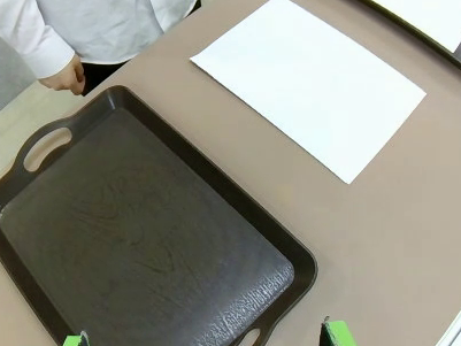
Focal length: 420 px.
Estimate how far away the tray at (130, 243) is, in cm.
52.0
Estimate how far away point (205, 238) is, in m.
0.509
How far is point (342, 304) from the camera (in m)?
0.459
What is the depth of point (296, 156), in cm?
53.4
